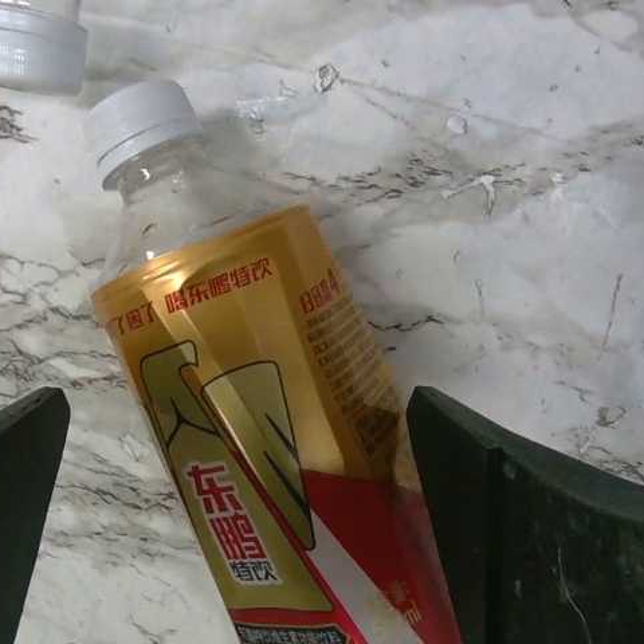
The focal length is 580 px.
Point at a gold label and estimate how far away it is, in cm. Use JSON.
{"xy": [250, 352], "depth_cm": 12.8}
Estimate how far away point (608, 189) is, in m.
0.167
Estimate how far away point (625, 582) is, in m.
0.062
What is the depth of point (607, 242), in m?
0.171
